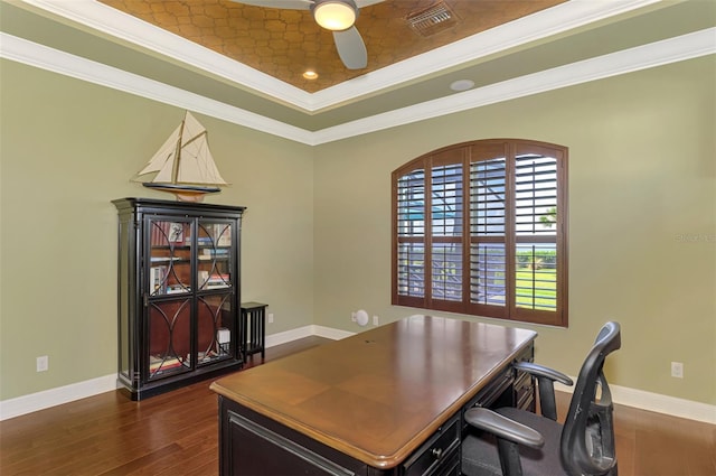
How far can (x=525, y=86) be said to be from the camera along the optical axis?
11.2ft

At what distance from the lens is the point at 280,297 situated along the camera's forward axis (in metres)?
4.66

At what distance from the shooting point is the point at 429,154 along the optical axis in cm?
407

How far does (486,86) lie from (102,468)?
4266mm

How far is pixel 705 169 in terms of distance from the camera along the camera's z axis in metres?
2.66

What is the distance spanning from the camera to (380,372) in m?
1.55

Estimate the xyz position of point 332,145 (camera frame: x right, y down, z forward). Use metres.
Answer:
(-0.35, -1.29, 4.97)

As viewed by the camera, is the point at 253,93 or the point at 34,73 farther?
the point at 253,93

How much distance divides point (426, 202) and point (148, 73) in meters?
3.02

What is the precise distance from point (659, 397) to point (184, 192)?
4449 mm

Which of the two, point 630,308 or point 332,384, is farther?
point 630,308

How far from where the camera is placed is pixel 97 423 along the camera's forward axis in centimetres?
261

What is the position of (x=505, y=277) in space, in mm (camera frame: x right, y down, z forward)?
(1446, 385, 3518)

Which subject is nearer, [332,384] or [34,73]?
[332,384]

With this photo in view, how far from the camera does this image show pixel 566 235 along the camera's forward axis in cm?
320

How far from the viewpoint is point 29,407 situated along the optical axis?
277cm

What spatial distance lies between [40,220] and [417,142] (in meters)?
3.62

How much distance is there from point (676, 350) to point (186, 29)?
4662mm

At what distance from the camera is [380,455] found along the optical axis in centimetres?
95

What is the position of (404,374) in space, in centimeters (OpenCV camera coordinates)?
(20, 58, 152)

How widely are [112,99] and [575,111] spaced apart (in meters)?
4.16

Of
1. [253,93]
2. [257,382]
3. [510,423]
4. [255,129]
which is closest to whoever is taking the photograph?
[510,423]

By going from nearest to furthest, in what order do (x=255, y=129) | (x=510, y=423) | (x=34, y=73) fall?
1. (x=510, y=423)
2. (x=34, y=73)
3. (x=255, y=129)
